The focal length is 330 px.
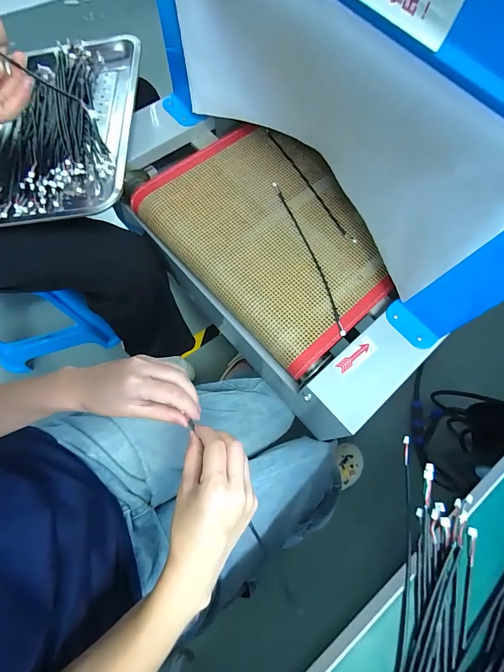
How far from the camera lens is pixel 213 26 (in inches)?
17.68

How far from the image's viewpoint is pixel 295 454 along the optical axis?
544 mm

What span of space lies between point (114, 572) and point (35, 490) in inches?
4.88

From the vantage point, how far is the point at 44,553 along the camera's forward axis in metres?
0.32

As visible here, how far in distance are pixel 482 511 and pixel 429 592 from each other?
95 millimetres

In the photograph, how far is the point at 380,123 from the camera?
0.36 meters

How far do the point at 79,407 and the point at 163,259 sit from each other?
1.183ft

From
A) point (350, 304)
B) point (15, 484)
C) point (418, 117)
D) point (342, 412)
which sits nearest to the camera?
point (418, 117)

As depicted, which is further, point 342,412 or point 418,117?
point 342,412

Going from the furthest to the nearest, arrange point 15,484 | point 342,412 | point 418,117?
1. point 342,412
2. point 15,484
3. point 418,117

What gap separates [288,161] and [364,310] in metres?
0.30

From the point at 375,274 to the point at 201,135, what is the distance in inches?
15.71

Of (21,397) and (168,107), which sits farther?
(168,107)

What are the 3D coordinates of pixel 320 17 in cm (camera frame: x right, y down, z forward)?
(6.6, -30.4, 31.0)

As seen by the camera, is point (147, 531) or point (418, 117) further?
point (147, 531)

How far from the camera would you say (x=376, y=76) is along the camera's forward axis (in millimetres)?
314

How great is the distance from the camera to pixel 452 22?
238mm

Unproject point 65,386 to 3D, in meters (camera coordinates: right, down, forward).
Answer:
(-0.182, 0.049, 0.339)

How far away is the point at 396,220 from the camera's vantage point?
426 mm

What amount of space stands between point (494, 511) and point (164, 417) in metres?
0.32

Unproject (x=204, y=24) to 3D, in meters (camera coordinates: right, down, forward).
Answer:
(-0.065, -0.432, 0.460)

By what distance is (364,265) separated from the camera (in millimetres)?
513

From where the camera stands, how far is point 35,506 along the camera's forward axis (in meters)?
0.34
